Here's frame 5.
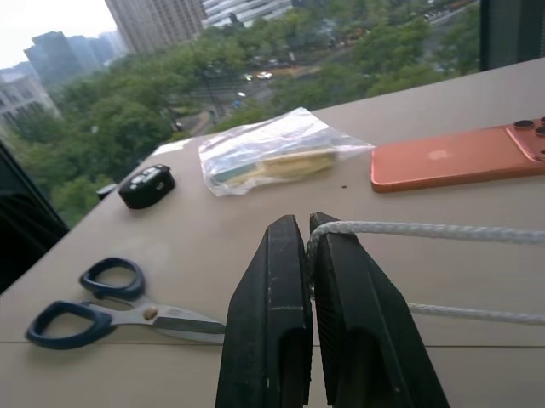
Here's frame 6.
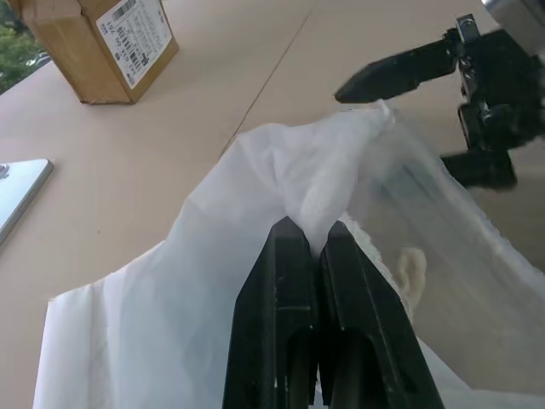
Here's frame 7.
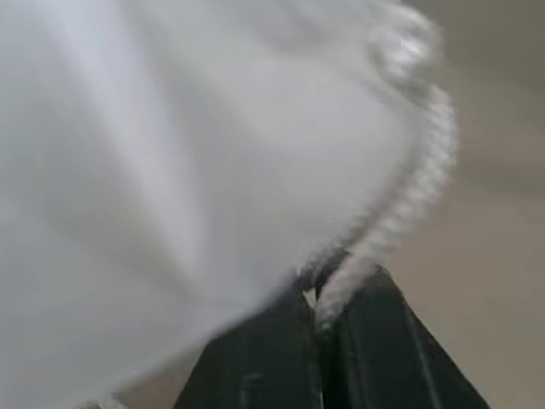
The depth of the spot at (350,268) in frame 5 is 6.5 cm.
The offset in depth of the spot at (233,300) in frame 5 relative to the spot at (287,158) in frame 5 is -32.1 cm.
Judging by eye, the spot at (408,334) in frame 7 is 7.1 cm from the camera.
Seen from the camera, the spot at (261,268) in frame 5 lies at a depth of 6.8 cm.
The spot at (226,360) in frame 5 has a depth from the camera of 5.7 cm.
